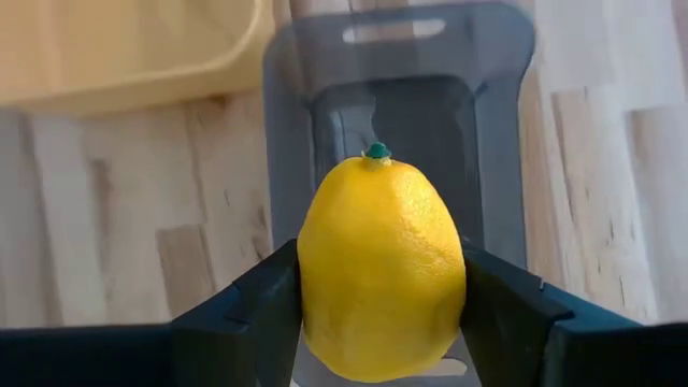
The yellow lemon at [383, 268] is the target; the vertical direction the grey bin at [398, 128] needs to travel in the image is down.
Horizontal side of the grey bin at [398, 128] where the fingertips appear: left
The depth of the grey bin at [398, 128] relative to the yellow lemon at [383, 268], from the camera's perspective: farther.
